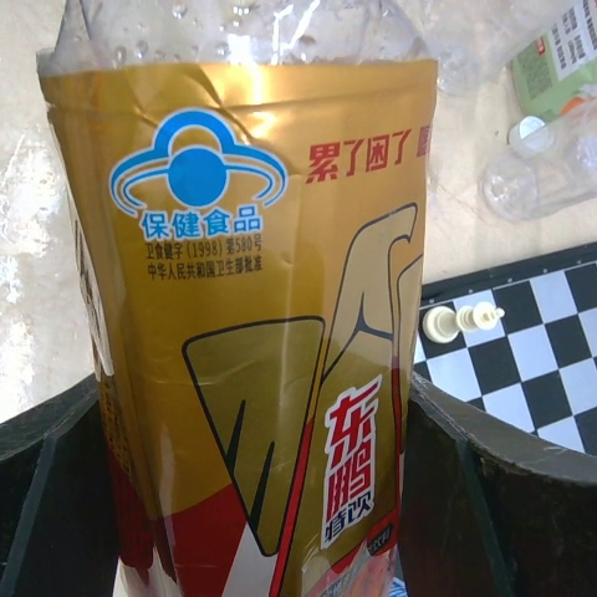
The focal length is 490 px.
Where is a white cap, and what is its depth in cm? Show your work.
Pixel: (529, 137)
Edges: (511, 145), (546, 128)
Size in pixels = sqrt((546 - 511)^2 + (145 - 128)^2) = 39 px
Physical size ≈ 2.9 cm
Depth = focal length * physical size / size in pixels = 490 * 2.9 / 39 = 36.4 cm
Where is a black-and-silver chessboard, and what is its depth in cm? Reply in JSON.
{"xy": [561, 370], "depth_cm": 36.5}
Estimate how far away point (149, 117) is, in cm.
5.3
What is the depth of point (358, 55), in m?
0.062
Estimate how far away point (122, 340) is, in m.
0.066
